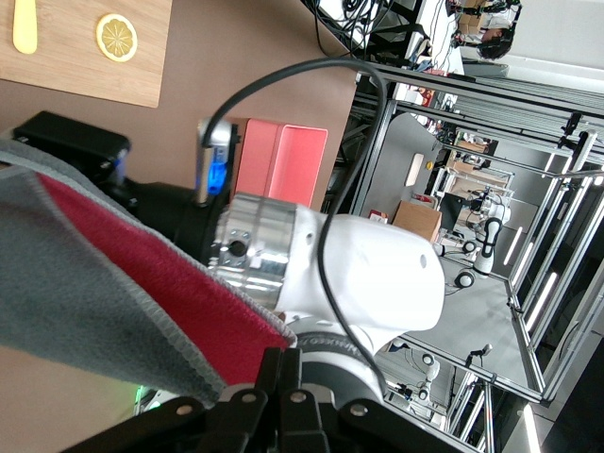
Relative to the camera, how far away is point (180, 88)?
643 millimetres

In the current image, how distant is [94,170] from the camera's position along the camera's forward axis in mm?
247

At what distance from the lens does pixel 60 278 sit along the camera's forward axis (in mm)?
188

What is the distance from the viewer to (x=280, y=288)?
291 millimetres

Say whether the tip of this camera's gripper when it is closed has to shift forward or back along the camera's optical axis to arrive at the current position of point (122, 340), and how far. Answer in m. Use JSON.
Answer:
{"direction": "forward", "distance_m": 0.021}

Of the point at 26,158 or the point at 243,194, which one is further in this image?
the point at 243,194

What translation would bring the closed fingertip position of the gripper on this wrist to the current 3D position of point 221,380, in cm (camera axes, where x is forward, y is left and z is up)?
(1.0, 3.0, -1.0)

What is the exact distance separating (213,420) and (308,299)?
19.6 cm

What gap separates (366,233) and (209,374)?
0.18 meters

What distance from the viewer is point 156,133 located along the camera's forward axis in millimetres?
629

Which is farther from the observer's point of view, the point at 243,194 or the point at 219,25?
the point at 219,25

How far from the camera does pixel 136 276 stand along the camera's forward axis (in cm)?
19.7

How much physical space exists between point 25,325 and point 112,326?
0.04 meters

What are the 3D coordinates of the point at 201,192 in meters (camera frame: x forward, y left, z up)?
(0.271, 0.077, 0.028)

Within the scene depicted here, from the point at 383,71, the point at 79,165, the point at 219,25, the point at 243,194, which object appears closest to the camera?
the point at 79,165

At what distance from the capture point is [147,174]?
25.42 inches

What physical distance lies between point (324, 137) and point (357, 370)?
0.81 meters

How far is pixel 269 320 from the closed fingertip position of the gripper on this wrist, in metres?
0.03

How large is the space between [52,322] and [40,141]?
126 mm

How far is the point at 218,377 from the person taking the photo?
174mm

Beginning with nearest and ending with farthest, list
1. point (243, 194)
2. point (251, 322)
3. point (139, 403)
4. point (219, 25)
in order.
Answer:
point (251, 322)
point (243, 194)
point (219, 25)
point (139, 403)

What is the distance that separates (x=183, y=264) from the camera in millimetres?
198

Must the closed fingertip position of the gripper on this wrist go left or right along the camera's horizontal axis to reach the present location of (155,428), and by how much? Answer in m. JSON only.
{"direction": "left", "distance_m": 0.031}

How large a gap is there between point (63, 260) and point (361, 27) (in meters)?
1.24

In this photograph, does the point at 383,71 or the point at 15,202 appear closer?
the point at 15,202

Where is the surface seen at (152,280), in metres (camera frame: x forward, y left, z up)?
(0.197, 0.082, -0.027)

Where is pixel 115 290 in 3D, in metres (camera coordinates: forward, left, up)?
(0.188, 0.098, -0.031)
